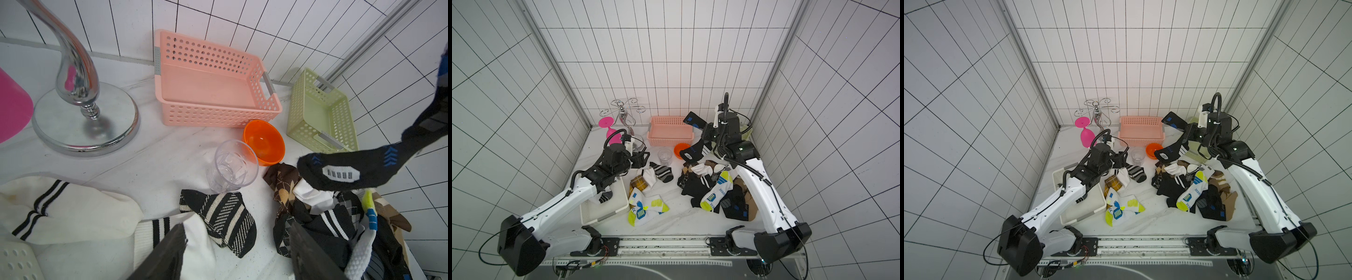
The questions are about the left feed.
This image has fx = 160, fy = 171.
Operator: How far does the TCP still need to travel forward to reach the level of the striped sock located at (225,218) in mm? Digits only.
Robot: 130
Operator: In order to align with the striped sock located at (225,218), should the arm translate left or right?
Robot: left
